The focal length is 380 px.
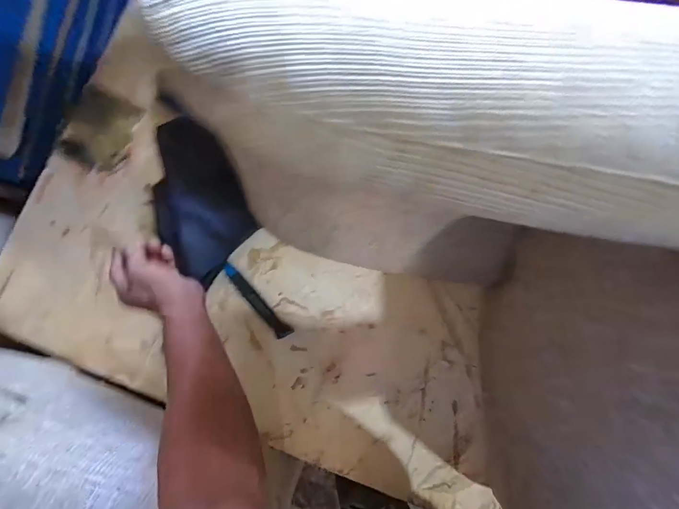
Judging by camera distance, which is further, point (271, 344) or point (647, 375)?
point (271, 344)

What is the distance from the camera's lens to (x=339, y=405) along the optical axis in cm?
66.1

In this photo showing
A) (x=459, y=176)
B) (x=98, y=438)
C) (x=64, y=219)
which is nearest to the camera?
(x=459, y=176)

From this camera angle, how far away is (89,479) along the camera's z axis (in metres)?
0.409

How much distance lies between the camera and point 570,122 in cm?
19.3

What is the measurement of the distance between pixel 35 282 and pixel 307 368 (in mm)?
467

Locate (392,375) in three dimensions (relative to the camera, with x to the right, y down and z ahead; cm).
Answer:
(9.3, 21.5, 66.3)

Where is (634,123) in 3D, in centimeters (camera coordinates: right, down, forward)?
(15.3, -6.8, 19.4)

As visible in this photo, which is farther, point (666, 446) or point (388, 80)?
point (666, 446)

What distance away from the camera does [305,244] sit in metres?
0.625

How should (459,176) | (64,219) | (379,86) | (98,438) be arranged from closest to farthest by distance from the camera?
(379,86)
(459,176)
(98,438)
(64,219)

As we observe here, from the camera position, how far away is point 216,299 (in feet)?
2.126

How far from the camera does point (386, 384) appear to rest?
662 mm

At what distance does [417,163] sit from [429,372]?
0.551m

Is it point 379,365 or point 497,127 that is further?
point 379,365

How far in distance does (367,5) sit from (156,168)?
56.4cm

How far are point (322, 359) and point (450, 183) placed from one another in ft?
1.687

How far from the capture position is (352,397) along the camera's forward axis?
0.661m

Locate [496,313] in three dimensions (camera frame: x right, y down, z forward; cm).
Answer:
(25.6, 9.7, 61.3)

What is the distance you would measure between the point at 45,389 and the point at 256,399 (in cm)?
30.2

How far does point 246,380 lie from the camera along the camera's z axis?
642 millimetres

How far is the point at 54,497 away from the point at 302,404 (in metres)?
0.352

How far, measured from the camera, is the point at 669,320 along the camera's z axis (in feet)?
1.032
